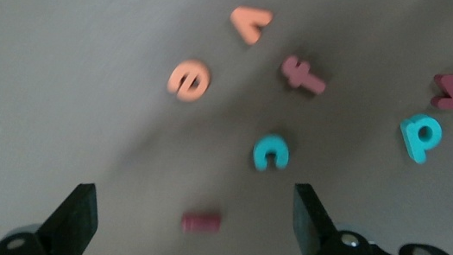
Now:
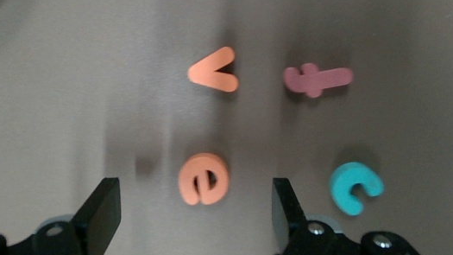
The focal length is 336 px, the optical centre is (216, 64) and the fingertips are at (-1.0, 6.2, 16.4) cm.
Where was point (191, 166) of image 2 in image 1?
[189, 66]
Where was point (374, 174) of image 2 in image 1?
[287, 152]
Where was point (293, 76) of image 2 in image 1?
[291, 64]
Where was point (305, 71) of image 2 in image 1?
[300, 66]
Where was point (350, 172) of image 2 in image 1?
[274, 141]
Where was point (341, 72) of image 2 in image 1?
[319, 83]
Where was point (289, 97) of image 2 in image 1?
[277, 74]
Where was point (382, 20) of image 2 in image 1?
[366, 73]
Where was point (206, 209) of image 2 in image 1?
[175, 101]
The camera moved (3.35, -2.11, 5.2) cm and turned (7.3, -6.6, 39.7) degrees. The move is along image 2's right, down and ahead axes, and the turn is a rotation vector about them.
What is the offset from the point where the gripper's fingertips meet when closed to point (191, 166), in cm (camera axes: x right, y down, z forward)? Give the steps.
In image 1: (189, 66)
Lens distortion: small
With the camera's turn undone = (189, 66) rotated by (-7.3, 6.6, -39.7) degrees = (247, 110)
Parallax in x = 247 - 191 = 56 px
Pixels from centre = 247 - 216 = 31 px
Depth = (focal length · move right - pixels from centre · move ahead) / parallax = (336 · 3.35 - 31 · 5.2) / 56 = (1125.6 - 161.2) / 56 = 964.4 / 56 = 17.2 cm
Right of the camera = (x - centre x) · depth / focal length = (191 - 216) · 17.2 / 336 = -1.3 cm
Down from the camera = (y - centre y) · depth / focal length = (166 - 64) · 17.2 / 336 = 5.2 cm
From the fingertips = (right, down, depth) - fingertips = (-1.3, 5.2, 17.2) - (-1.0, 6.2, 16.4) = (-0.3, -1.0, 0.8) cm
Between the fingers? maybe
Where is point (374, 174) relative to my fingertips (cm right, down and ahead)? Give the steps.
In image 1: (287, 152)
Lens distortion: small
With the camera's turn undone = (287, 152) rotated by (-7.3, 6.6, -39.7) degrees = (387, 115)
Parallax in y = 115 - 174 = -59 px
Pixels from centre = 115 - 64 = 51 px
Depth = (focal length · move down - pixels from centre · move ahead) / parallax = (336 · (-2.11) - 51 · 5.2) / (-59) = (-708.96 - 265.2) / (-59) = -974.16 / (-59) = 16.5 cm
Right of the camera = (x - centre x) · depth / focal length = (374 - 216) · 16.5 / 336 = 7.8 cm
Down from the camera = (y - centre y) · depth / focal length = (174 - 64) · 16.5 / 336 = 5.4 cm
From the fingertips = (right, down, depth) - fingertips = (7.8, 5.4, 16.5) - (-1.0, 6.2, 16.4) = (8.8, -0.8, 0.1) cm
Between the fingers? no
